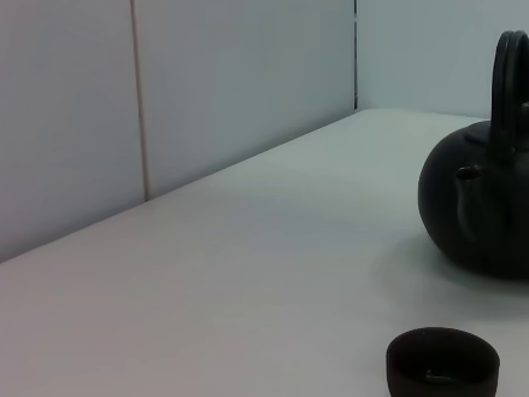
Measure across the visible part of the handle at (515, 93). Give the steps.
Actual span ≈ 8.3 cm
Endpoints: (511, 158), (519, 31)
Span in the image = sqrt((519 - 511)^2 + (158 - 31)^2) = 127 px
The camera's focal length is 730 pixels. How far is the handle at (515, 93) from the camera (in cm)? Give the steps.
Depth = focal length * actual span / span in the image = 730 * 8.3 / 127 = 47.7 cm
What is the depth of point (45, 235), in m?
0.553
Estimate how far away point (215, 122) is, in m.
0.717
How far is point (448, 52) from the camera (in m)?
0.920
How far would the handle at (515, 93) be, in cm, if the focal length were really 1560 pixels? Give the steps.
Depth = focal length * actual span / span in the image = 1560 * 8.3 / 127 = 102.0 cm
